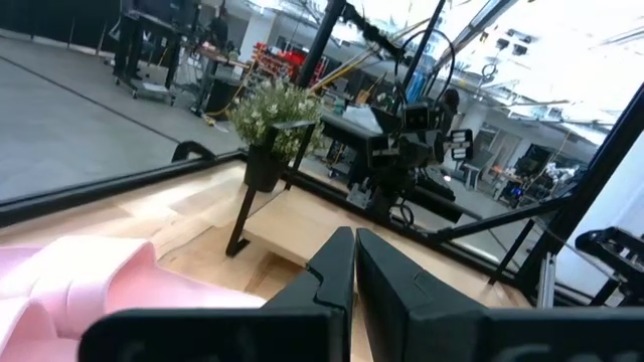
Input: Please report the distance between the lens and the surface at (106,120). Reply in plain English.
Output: The distance from the camera to the surface at (106,120) is 2.37 m.
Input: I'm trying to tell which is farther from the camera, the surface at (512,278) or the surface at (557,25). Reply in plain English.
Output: Of the surface at (512,278) and the surface at (557,25), the more distant from the viewpoint is the surface at (557,25).
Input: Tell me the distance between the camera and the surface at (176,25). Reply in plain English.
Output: The distance from the camera to the surface at (176,25) comes out to 3.39 m.
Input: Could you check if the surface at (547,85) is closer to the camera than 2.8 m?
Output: nope
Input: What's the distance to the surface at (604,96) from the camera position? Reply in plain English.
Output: The camera sees the surface at (604,96) at a depth of 3.30 m.
